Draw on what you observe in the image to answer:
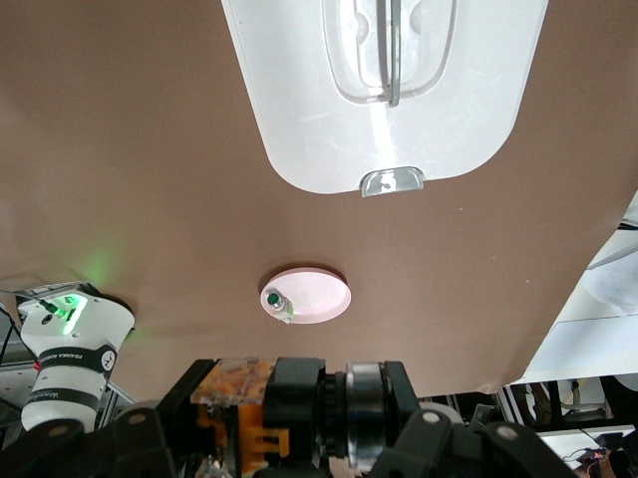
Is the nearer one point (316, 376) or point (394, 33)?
point (316, 376)

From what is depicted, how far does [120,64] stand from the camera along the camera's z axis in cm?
44.6

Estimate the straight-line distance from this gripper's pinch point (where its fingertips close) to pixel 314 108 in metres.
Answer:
0.248

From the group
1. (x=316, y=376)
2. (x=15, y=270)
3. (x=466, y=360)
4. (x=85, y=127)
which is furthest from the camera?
(x=466, y=360)

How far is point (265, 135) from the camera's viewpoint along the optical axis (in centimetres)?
35.5

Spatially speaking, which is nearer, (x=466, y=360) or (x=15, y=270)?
(x=15, y=270)

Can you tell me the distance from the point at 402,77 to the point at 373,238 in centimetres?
39.0

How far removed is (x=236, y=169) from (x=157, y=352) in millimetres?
619

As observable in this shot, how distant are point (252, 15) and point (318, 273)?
1.673ft

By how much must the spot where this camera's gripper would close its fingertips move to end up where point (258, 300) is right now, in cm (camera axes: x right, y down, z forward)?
(-12.3, 5.8, 65.0)

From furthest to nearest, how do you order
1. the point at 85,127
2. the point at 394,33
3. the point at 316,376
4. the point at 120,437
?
the point at 85,127
the point at 394,33
the point at 316,376
the point at 120,437

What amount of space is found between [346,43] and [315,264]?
48.0 cm

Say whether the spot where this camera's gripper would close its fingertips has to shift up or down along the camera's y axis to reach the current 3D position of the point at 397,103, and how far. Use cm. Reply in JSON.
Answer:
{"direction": "up", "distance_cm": 18.1}

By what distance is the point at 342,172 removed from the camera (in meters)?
0.386

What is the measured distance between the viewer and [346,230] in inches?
26.44

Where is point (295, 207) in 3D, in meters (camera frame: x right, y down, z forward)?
(-0.043, -0.058, 0.626)

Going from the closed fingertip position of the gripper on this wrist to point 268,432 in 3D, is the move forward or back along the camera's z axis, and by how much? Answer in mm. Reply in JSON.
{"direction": "back", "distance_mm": 47}

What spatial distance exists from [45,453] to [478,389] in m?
1.359

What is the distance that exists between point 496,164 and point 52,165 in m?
0.648

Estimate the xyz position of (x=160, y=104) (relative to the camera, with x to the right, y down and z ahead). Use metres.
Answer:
(-0.203, -0.176, 0.484)

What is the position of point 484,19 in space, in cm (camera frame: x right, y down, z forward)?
(12.3, -16.9, 28.8)

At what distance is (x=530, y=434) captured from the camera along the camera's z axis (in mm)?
104

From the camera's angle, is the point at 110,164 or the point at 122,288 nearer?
the point at 110,164

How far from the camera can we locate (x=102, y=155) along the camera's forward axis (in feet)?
1.757

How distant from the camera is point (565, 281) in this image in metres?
0.818

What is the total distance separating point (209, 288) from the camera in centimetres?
77.4

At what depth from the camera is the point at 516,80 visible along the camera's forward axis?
1.058 ft
